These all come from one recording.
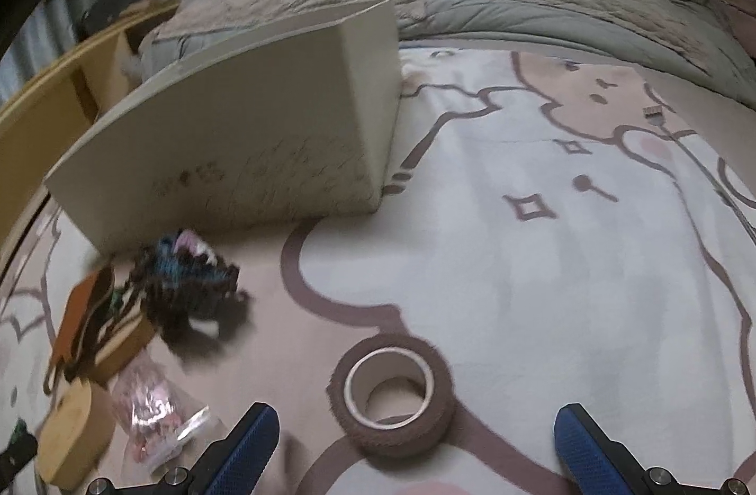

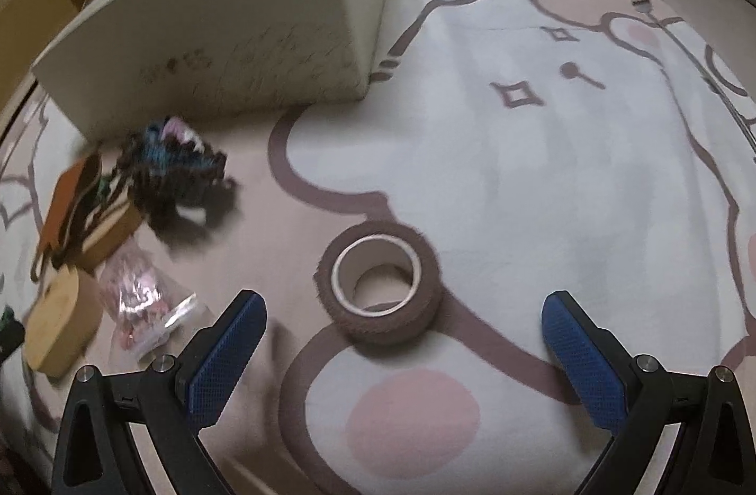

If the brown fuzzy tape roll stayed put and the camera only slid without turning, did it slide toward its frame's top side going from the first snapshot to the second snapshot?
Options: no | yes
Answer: no
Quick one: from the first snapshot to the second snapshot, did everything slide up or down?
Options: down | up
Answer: up
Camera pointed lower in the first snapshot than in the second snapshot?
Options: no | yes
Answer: no
